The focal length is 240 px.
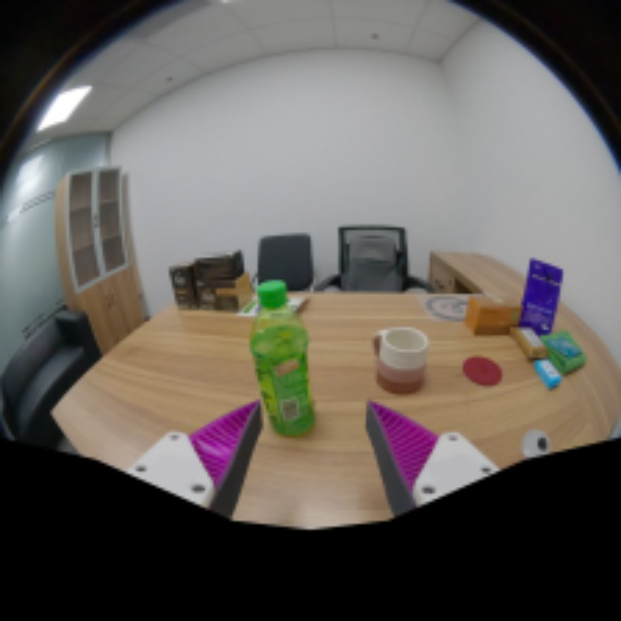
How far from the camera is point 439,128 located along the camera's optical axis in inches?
47.52

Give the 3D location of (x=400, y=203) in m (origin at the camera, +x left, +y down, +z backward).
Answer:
(-0.628, -0.747, -1.522)

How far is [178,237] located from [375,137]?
5.963 ft

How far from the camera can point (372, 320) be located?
1.865 feet

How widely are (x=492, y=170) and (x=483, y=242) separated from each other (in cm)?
51.5

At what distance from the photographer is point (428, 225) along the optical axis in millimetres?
1548

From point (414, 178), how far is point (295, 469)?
1795 millimetres

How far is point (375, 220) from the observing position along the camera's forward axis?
160.1 cm

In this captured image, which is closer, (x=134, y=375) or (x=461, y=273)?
(x=134, y=375)

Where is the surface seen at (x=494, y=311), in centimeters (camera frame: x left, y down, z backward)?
(-40.8, 0.6, -42.5)

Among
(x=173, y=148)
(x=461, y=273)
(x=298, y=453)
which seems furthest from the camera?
(x=173, y=148)

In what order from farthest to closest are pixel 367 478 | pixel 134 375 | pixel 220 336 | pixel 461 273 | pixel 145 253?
pixel 145 253 > pixel 461 273 > pixel 220 336 > pixel 134 375 > pixel 367 478

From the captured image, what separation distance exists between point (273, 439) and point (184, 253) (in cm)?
209.3

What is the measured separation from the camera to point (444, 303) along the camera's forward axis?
2.026ft

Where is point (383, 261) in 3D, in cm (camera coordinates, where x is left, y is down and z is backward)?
(-39.7, -26.1, -128.3)

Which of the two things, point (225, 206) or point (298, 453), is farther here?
point (225, 206)

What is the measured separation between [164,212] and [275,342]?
2252mm

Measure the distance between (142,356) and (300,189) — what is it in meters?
1.52

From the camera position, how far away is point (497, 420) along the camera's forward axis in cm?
24.2

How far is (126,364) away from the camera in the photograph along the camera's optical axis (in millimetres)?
427

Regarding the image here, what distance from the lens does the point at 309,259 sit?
5.262 ft

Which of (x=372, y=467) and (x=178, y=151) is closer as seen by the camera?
(x=372, y=467)

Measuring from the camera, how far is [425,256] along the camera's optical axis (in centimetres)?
163.8
